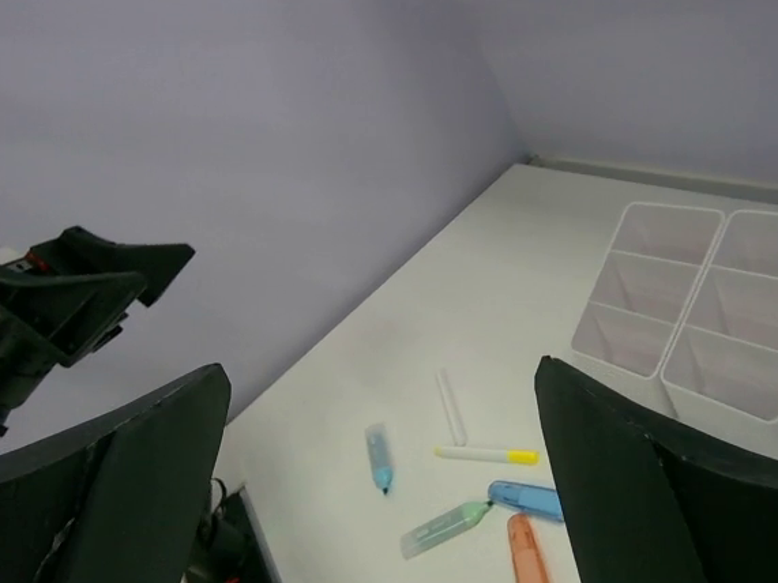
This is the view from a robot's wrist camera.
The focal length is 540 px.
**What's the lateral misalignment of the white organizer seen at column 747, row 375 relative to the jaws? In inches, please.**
Right by 11.2 in.

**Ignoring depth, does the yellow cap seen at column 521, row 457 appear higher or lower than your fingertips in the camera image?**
Lower.

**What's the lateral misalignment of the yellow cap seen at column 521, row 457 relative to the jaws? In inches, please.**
Right by 5.1 in.

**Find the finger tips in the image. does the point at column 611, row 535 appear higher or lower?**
Lower.

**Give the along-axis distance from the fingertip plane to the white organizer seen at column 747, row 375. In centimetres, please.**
14.6 cm.

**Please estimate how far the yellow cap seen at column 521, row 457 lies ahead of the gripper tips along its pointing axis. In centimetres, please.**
14.7 cm.

